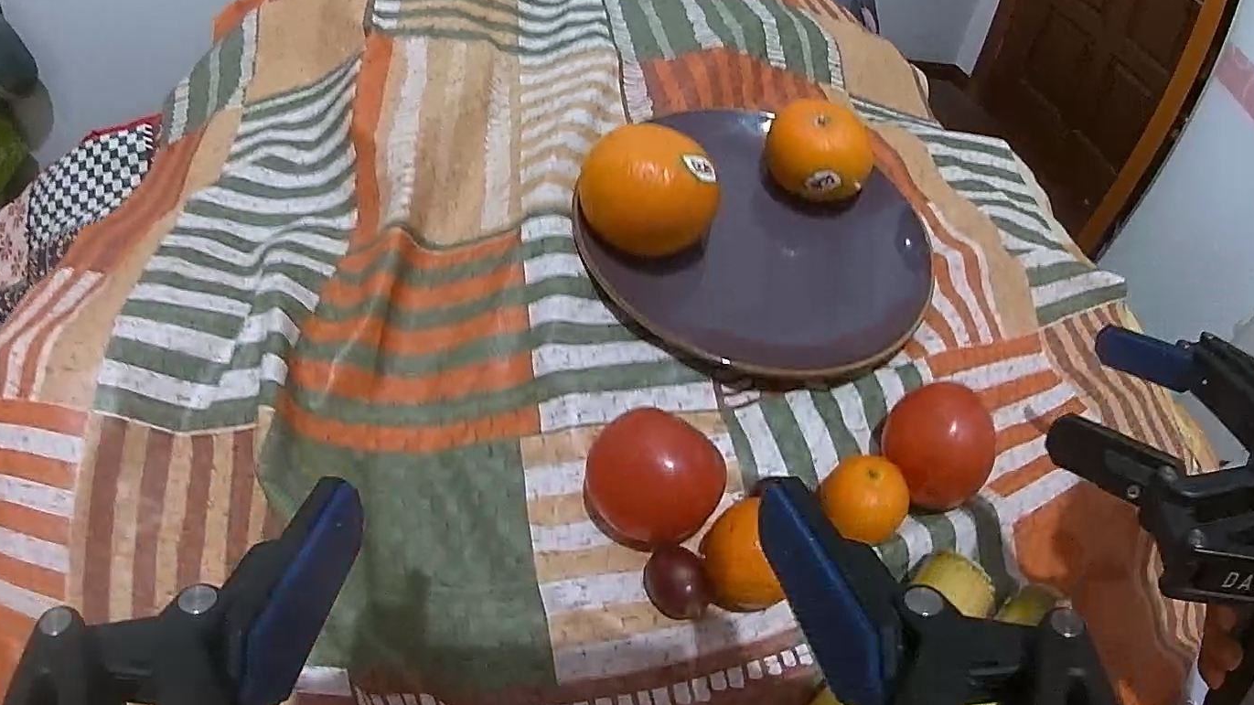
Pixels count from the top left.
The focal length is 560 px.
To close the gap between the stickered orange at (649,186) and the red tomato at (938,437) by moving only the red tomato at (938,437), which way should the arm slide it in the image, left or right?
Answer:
Left.
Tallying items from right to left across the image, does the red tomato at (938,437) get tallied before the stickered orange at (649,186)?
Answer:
Yes.
